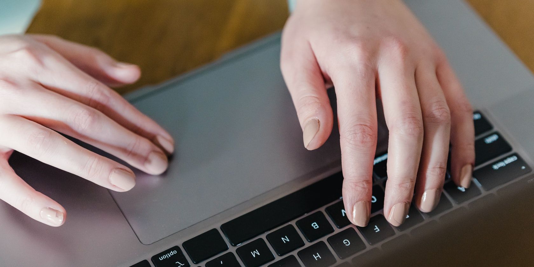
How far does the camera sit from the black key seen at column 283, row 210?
35.6cm, roughly.
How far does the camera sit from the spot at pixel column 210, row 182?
37.2cm, roughly.
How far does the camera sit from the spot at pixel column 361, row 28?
39.7cm, roughly.
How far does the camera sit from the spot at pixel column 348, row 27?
39.9cm, roughly.
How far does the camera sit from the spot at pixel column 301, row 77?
39.3cm, roughly.
